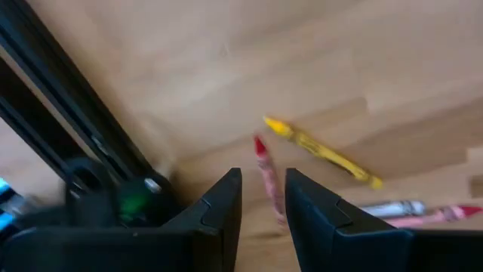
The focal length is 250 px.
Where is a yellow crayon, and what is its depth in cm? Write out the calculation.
Position in the image: (321, 151)
Opposite edges: (264, 118), (381, 185)
Apparent span = sqrt((381 - 264)^2 + (185 - 118)^2) = 135 px
Real span: about 9.7 cm
Depth = focal length * real span / apparent span = 250 * 9.7 / 135 = 18.0 cm
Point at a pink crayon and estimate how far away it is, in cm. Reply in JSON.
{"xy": [266, 165], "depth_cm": 18.6}
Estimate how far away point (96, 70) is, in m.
0.17
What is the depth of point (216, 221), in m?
0.06
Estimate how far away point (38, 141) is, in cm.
19.3
